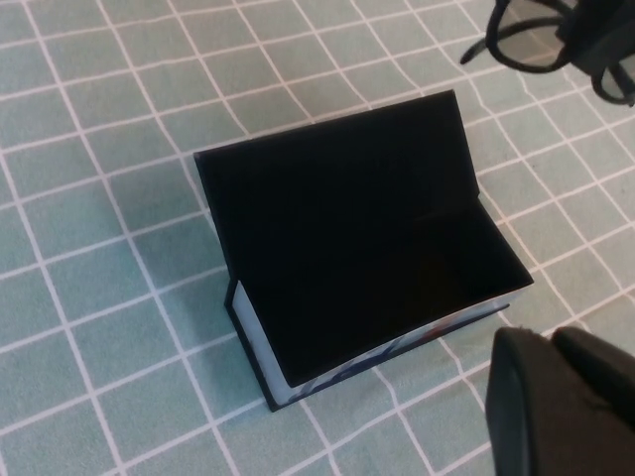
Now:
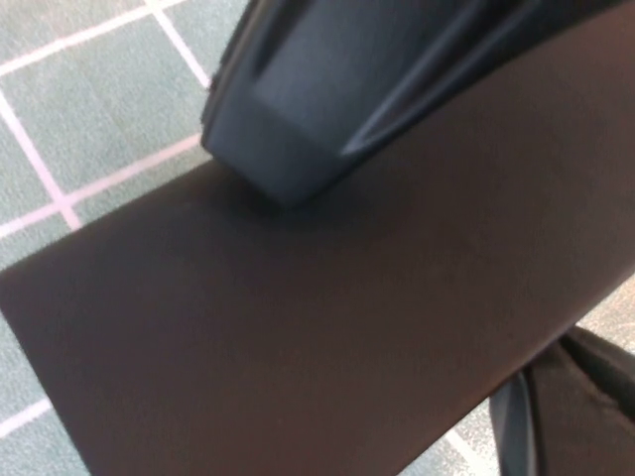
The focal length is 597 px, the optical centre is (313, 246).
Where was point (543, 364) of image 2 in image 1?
on the gripper
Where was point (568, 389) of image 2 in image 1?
on the gripper
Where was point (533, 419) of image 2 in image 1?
on the gripper
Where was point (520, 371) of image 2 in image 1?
on the gripper
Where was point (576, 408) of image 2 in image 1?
on the gripper
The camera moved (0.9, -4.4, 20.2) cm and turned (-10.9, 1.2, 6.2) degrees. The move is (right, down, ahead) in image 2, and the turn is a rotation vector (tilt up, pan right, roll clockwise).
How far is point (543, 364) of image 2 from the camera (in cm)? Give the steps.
Same point in image 1: it moves with the camera, so can't triangulate
Depth ≈ 9.3 cm
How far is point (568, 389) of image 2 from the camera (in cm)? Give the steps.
Same point in image 1: it moves with the camera, so can't triangulate
Depth ≈ 8.4 cm
